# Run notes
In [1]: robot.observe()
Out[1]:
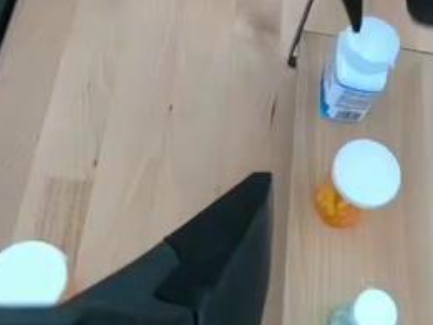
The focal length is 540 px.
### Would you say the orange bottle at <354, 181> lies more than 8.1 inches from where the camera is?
Yes.

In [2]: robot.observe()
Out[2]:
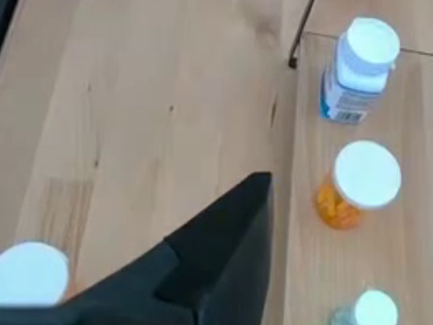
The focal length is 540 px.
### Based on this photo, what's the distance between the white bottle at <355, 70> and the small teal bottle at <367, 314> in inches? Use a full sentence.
Measured in 3D, the distance from the white bottle at <355, 70> to the small teal bottle at <367, 314> is 6.4 inches.

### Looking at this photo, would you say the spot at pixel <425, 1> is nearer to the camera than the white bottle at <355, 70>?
No.

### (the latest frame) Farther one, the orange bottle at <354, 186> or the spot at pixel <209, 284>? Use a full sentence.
Between the orange bottle at <354, 186> and the spot at pixel <209, 284>, the one lying at greater depth is the orange bottle at <354, 186>.

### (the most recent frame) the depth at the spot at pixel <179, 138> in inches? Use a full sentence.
From the lens, the spot at pixel <179, 138> is about 18.1 inches away.

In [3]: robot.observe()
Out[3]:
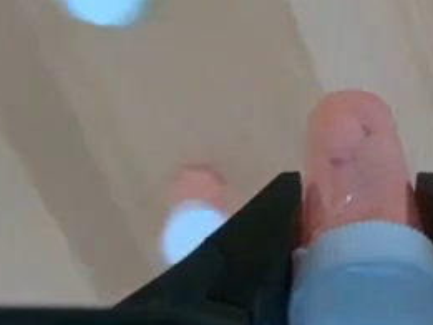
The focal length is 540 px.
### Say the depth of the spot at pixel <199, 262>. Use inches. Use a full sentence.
From where the picture was taken, the spot at pixel <199, 262> is about 2.8 inches away.

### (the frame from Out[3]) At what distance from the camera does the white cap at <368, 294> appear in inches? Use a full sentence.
The distance from the camera to the white cap at <368, 294> comes out to 3.0 inches.

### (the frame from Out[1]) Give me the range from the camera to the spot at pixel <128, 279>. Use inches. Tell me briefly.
The spot at pixel <128, 279> sits 2.7 inches from the camera.

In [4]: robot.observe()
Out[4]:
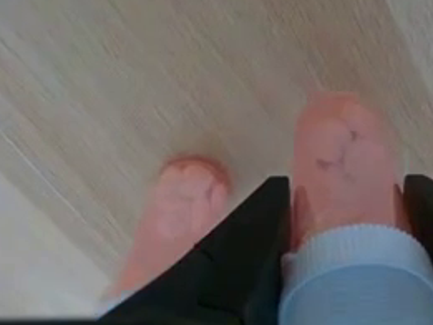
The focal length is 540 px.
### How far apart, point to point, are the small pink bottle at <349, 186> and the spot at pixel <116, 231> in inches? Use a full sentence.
The direct distance between the small pink bottle at <349, 186> and the spot at pixel <116, 231> works out to 3.9 inches.

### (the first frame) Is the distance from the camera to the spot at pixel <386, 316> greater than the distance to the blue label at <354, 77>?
No.

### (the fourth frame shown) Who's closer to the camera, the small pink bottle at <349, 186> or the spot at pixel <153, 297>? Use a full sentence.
Weighing the small pink bottle at <349, 186> against the spot at pixel <153, 297> for camera distance, the nearer is the spot at pixel <153, 297>.

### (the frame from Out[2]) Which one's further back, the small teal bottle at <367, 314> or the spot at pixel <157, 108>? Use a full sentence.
Of the two, the small teal bottle at <367, 314> and the spot at pixel <157, 108>, the farther is the spot at pixel <157, 108>.

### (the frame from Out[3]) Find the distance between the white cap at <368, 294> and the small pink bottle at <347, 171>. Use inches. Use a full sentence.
The white cap at <368, 294> and the small pink bottle at <347, 171> are 1.1 inches apart.

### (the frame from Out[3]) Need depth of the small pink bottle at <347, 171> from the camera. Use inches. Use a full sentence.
The depth of the small pink bottle at <347, 171> is 3.9 inches.

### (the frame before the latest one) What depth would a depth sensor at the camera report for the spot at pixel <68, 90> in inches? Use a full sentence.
The range from the camera to the spot at pixel <68, 90> is 9.8 inches.

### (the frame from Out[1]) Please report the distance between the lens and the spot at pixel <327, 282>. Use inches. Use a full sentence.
The spot at pixel <327, 282> is at a depth of 14.8 inches.

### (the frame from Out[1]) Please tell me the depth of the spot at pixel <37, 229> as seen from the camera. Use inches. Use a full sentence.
The picture puts the spot at pixel <37, 229> at a depth of 16.7 inches.

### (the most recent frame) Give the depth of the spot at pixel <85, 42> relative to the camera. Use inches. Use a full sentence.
From the lens, the spot at pixel <85, 42> is about 5.7 inches away.

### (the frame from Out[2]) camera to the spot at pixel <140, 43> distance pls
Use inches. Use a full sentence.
The distance from the camera to the spot at pixel <140, 43> comes out to 19.4 inches.

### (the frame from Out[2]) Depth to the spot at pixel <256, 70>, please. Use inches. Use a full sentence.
Along the camera's viewing axis, the spot at pixel <256, 70> is 19.3 inches out.

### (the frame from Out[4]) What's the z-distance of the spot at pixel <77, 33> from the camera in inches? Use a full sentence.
The spot at pixel <77, 33> has a depth from the camera of 5.6 inches.

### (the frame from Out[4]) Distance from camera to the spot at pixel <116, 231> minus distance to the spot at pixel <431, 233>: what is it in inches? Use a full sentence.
Relative to the camera, the spot at pixel <116, 231> is deeper than the spot at pixel <431, 233> by 3.6 inches.

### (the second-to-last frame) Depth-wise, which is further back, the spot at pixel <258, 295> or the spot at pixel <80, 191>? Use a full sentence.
For the spot at pixel <258, 295> versus the spot at pixel <80, 191>, the deeper object is the spot at pixel <80, 191>.

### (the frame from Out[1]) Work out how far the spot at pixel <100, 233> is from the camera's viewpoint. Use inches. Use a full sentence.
Looking through the camera, the spot at pixel <100, 233> is about 16.7 inches away.

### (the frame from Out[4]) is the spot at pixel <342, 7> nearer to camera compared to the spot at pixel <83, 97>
Yes.

